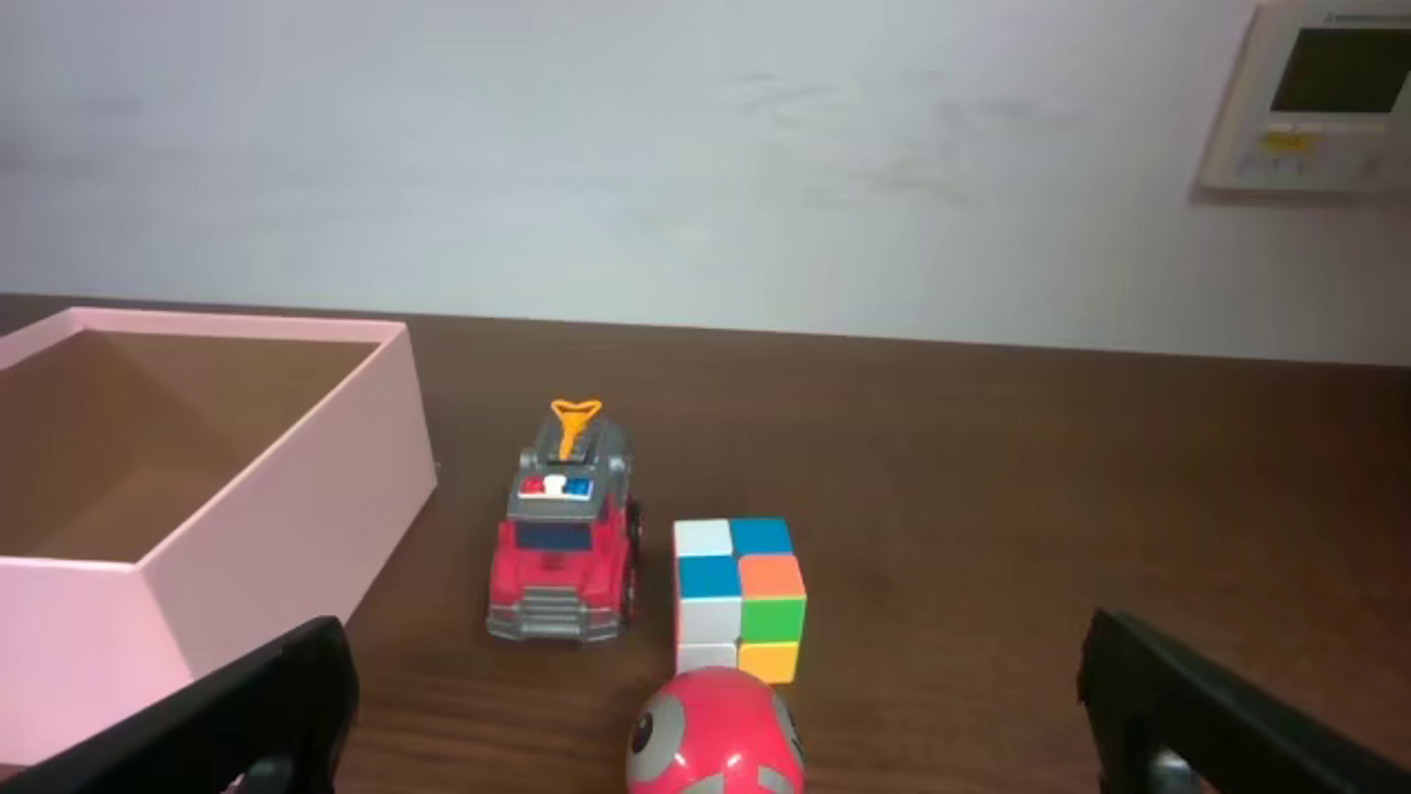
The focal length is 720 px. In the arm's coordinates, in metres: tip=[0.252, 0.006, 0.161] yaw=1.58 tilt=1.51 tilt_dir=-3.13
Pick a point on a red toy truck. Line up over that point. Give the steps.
Red toy truck: pixel (565, 550)
Spot straight below the gripper: below the image
Error right in the image ≈ -0.055 m
Error up in the image ≈ 0.170 m
Image right, in the arm's axes = (cos(yaw), sin(yaw)) = (cos(1.58), sin(1.58)) = (-0.009, 1.000)
Image up, in the arm's axes = (-sin(yaw), cos(yaw)) = (-1.000, -0.009)
Move = error right * image right + error up * image up = -0.055 * (-0.009, 1.000) + 0.170 * (-1.000, -0.009) = (-0.170, -0.057) m
Target = tip + move = (0.252, 0.006) + (-0.170, -0.057) = (0.082, -0.051) m
Distance to move = sqrt((-0.170)^2 + (-0.057)^2) = 0.179 m
Lined up to begin with (within 0.02 m)? 0.179 >= 0.02, so no
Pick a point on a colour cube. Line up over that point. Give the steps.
Colour cube: pixel (739, 594)
Spot straight below the gripper: below the image
Error right in the image ≈ 0.017 m
Error up in the image ≈ 0.141 m
Image right, in the arm's axes = (cos(yaw), sin(yaw)) = (cos(1.58), sin(1.58)) = (-0.009, 1.000)
Image up, in the arm's axes = (-sin(yaw), cos(yaw)) = (-1.000, -0.009)
Move = error right * image right + error up * image up = 0.017 * (-0.009, 1.000) + 0.141 * (-1.000, -0.009) = (-0.141, 0.016) m
Target = tip + move = (0.252, 0.006) + (-0.141, 0.016) = (0.111, 0.022) m
Distance to move = sqrt((-0.141)^2 + 0.016^2) = 0.142 m
Lined up to begin with (within 0.02 m)? 0.142 >= 0.02, so no
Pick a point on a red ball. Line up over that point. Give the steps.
Red ball: pixel (715, 739)
Spot straight below the gripper: below the image
Error right in the image ≈ 0.007 m
Error up in the image ≈ 0.075 m
Image right, in the arm's axes = (cos(yaw), sin(yaw)) = (cos(1.58), sin(1.58)) = (-0.009, 1.000)
Image up, in the arm's axes = (-sin(yaw), cos(yaw)) = (-1.000, -0.009)
Move = error right * image right + error up * image up = 0.007 * (-0.009, 1.000) + 0.075 * (-1.000, -0.009) = (-0.075, 0.006) m
Target = tip + move = (0.252, 0.006) + (-0.075, 0.006) = (0.177, 0.012) m
Distance to move = sqrt((-0.075)^2 + 0.006^2) = 0.075 m
Lined up to begin with (within 0.02 m)? 0.075 >= 0.02, so no
